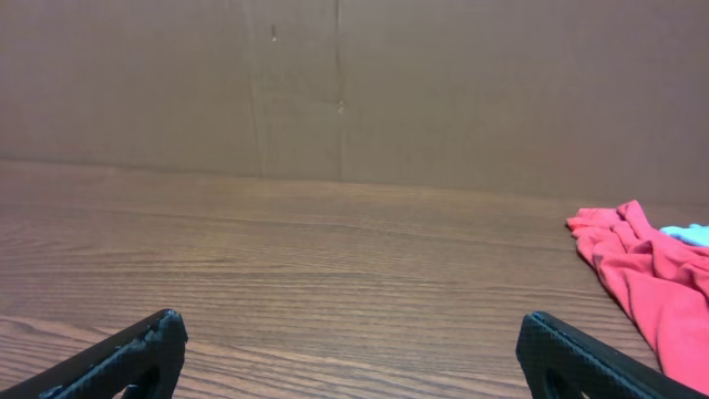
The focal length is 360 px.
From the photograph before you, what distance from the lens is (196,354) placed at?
1.006 ft

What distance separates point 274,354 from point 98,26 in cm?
61.3

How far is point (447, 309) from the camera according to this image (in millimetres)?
358

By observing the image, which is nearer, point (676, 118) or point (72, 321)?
point (72, 321)

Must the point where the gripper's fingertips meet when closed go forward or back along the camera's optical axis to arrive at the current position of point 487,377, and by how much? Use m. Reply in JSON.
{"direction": "forward", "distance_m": 0.194}

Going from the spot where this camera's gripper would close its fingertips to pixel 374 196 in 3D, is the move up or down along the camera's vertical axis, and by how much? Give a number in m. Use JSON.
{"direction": "up", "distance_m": 0.037}

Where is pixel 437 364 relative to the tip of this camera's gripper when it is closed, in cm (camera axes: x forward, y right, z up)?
(20.5, 7.2, -10.4)

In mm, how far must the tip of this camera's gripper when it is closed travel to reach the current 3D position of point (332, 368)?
228

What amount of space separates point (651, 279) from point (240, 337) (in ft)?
1.307

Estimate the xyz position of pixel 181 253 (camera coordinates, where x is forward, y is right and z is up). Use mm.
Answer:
(441, -209, -68)

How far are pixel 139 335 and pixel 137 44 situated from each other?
66.4cm

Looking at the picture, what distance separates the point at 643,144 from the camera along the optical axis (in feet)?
1.782

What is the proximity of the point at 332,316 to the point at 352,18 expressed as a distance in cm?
41.9

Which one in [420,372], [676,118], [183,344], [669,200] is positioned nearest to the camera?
[183,344]

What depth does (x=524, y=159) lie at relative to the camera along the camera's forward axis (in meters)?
0.580

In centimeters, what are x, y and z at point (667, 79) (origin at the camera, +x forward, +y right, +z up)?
(50.1, 44.5, 16.7)

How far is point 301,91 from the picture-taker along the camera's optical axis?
1.923 ft

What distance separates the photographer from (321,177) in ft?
2.135

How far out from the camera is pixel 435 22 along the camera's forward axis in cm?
51.3

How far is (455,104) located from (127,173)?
1.986 ft

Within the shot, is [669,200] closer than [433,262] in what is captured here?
No

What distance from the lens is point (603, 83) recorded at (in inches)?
20.32

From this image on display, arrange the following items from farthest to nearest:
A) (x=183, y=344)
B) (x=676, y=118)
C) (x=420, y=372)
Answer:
1. (x=676, y=118)
2. (x=420, y=372)
3. (x=183, y=344)

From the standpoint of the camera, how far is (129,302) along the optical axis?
0.363 meters

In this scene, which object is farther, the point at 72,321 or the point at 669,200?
the point at 669,200

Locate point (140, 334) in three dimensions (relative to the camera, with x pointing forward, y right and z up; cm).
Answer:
(7.6, -4.5, -2.9)

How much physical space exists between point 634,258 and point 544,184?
23.6 centimetres
